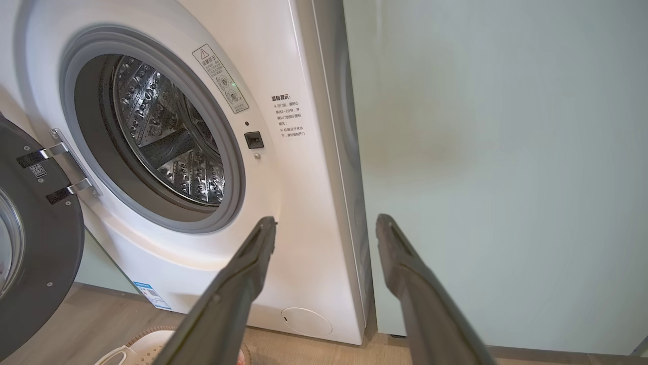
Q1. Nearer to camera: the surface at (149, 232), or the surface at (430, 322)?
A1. surface at (430, 322)

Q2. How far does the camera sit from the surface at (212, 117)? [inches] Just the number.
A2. 12.8

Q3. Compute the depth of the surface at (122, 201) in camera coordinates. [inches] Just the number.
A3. 19.1

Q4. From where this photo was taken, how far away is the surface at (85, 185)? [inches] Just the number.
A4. 18.5

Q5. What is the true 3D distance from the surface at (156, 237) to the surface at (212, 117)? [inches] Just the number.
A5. 13.8

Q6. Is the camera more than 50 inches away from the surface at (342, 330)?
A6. no

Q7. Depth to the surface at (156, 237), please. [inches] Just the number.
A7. 20.6

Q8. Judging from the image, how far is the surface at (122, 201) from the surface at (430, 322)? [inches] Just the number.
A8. 23.5

